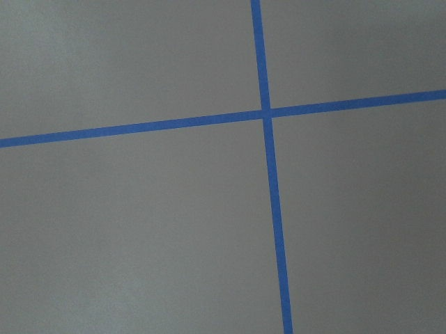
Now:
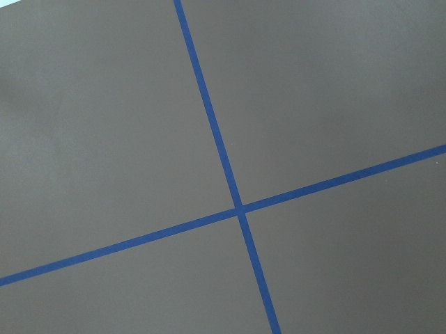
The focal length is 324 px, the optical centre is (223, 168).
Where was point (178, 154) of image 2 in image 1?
[207, 35]
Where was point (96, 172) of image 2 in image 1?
[109, 40]
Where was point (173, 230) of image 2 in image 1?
[189, 122]
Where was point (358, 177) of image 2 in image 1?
[406, 101]
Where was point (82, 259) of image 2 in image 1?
[84, 136]
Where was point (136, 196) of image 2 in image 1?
[152, 76]
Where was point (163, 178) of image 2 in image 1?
[186, 61]
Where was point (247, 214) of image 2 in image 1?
[273, 119]
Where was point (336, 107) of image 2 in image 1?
[404, 13]
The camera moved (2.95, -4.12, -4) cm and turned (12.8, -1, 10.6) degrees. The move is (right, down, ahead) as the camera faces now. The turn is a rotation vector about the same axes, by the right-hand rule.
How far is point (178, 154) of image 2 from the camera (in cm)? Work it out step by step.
Match in image 1: (207, 35)
Lens distortion: small
With the camera's turn undone = (207, 35) rotated by (-12.8, 1, -10.6) degrees = (197, 118)
Disparity in y = 118 - 154 = -36 px
Pixels from centre = 118 - 168 = -50 px
Depth = (focal length · move down - pixels from centre · move ahead) / disparity = (324 · (-4.12) - (-50) · (-4)) / (-36) = (-1334.88 - 200) / (-36) = -1534.88 / (-36) = 42.6 cm
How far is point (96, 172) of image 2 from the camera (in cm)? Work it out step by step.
Match in image 1: (109, 40)
Lens distortion: small
With the camera's turn undone = (109, 40) rotated by (-12.8, 1, -10.6) degrees = (107, 139)
Disparity in y = 139 - 172 = -33 px
Pixels from centre = 139 - 168 = -29 px
Depth = (focal length · move down - pixels from centre · move ahead) / disparity = (324 · (-4.12) - (-29) · (-4)) / (-33) = (-1334.88 - 116) / (-33) = -1450.88 / (-33) = 44.0 cm
